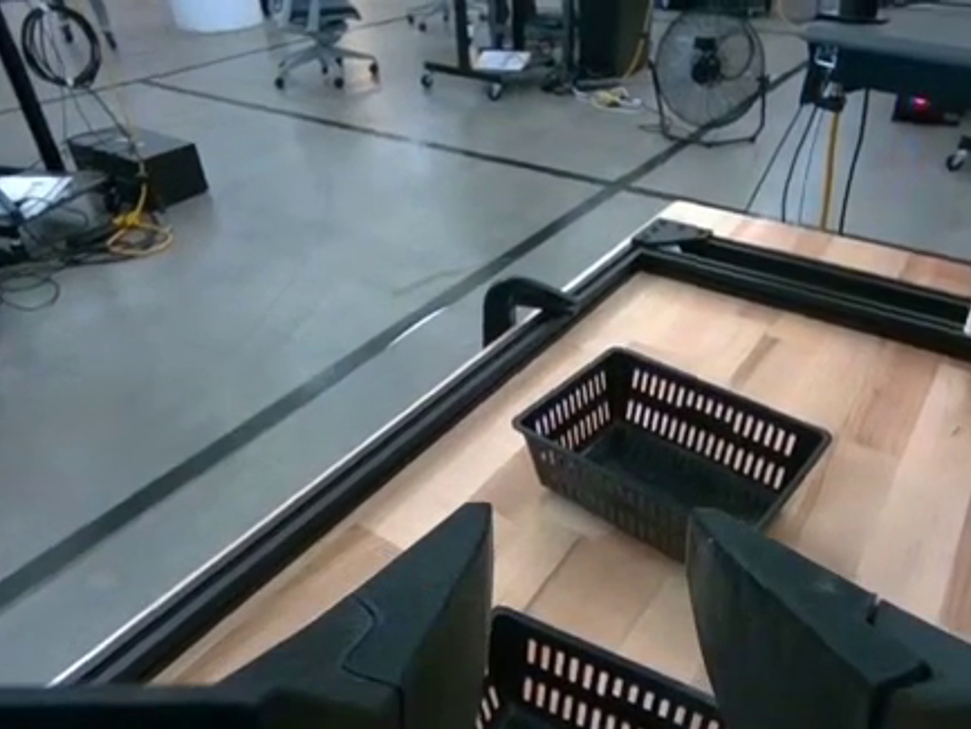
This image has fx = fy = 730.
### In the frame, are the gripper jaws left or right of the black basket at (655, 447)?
Left.

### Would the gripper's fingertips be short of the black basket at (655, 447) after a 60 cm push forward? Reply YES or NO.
NO.

